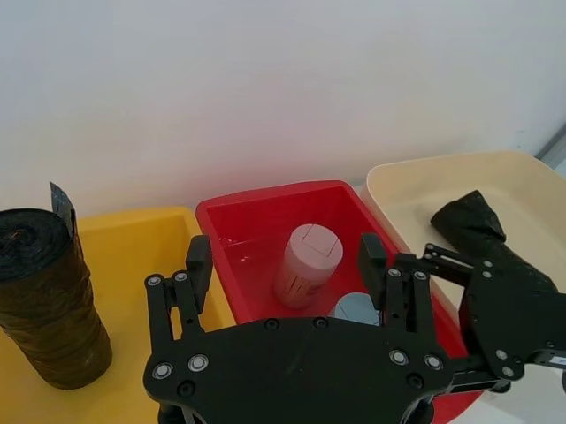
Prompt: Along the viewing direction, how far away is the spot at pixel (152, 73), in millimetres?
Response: 286 millimetres

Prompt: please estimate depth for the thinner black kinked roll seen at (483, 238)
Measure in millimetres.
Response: 480 millimetres

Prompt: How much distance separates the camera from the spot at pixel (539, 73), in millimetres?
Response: 572 millimetres

